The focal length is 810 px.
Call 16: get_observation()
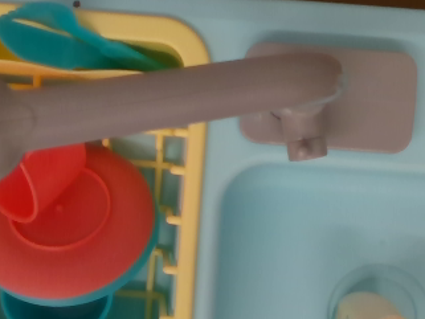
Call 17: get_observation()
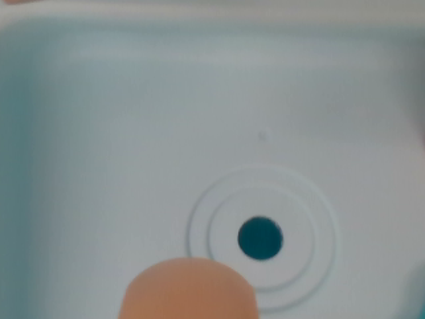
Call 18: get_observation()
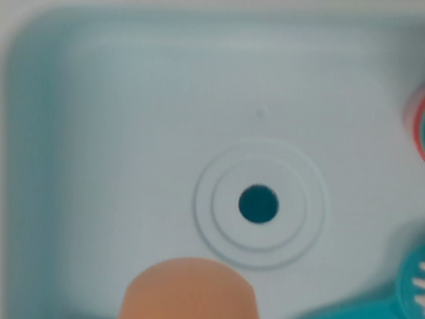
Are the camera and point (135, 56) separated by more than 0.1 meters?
Yes
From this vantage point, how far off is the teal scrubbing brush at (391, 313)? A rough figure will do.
Around 0.35 meters
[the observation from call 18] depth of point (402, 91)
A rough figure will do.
Around 0.35 meters
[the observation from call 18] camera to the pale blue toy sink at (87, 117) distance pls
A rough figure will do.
Around 0.36 meters
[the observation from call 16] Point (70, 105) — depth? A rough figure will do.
Around 0.23 meters
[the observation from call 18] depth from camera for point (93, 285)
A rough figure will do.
Around 0.37 meters
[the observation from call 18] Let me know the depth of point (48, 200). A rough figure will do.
Around 0.36 meters
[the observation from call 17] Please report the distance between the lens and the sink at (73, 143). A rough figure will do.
Around 0.32 meters
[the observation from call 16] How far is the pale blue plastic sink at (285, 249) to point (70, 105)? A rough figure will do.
Around 0.27 meters
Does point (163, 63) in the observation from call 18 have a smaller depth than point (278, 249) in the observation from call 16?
Yes
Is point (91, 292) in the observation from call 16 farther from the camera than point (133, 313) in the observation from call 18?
Yes
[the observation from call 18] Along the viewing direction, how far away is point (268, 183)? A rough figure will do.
Around 0.36 meters
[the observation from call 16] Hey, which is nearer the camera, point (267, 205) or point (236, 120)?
Point (236, 120)
